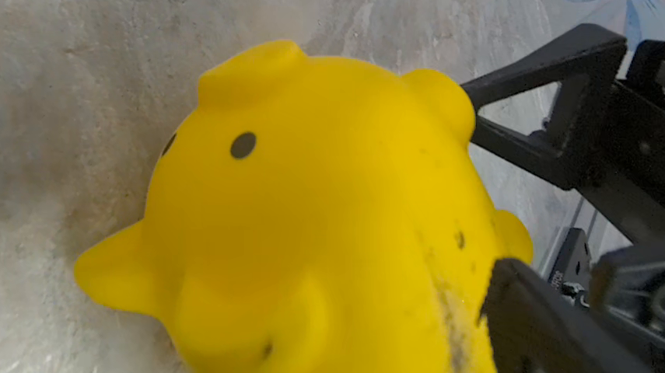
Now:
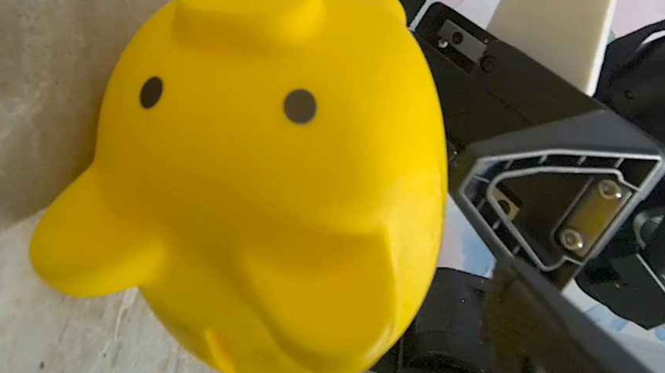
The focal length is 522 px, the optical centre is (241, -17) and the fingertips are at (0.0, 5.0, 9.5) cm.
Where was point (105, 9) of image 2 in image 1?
[163, 118]
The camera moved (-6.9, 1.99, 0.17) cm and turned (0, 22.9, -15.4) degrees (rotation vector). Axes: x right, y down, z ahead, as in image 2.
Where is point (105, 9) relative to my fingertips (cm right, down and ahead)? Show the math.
Match in image 1: (163, 118)
Lens distortion: small
With the camera's turn undone = (163, 118) rotated by (0, -22.9, 15.4) degrees = (-117, 80)
Parallax in x = -117 - 105 = -222 px
Pixels from centre = -117 - 241 = -358 px
Depth = (focal length * move right - pixels from centre * move ahead) / parallax = (522 * (-6.9) - (-358) * 0.17) / (-222) = (-3601.8 - (-60.86)) / (-222) = -3540.94 / (-222) = 16.0 cm
Right of the camera = (x - centre x) * depth / focal length = (105 - 241) * 16.0 / 522 = -4.2 cm
Down from the camera = (y - centre y) * depth / focal length = (9 - (-17)) * 16.0 / 522 = 0.8 cm
Offset = (right, down, depth) - fingertips = (-4.2, 0.8, 16.0) - (0.0, 5.0, 9.5) = (-4.2, -4.2, 6.5) cm
If I closed now, would that point be between the fingertips? no
